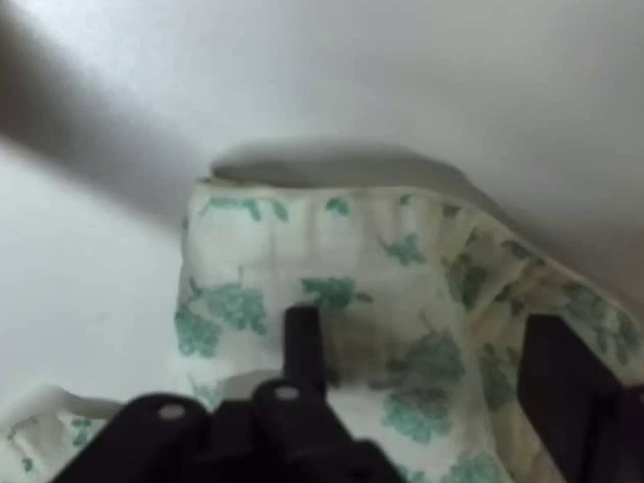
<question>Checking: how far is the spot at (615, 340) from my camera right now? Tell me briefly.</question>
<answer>Depth: 7.4 inches.</answer>
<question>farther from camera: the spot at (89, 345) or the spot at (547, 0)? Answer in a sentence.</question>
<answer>I'd go with the spot at (89, 345).</answer>
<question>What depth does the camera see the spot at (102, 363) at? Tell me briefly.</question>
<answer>Around 8.2 inches.</answer>
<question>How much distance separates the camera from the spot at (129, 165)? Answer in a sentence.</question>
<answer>I'd estimate 7.3 inches.</answer>
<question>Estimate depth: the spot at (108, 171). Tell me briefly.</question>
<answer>Estimated at 7.3 inches.</answer>
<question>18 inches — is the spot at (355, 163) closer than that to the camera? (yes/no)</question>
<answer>yes</answer>
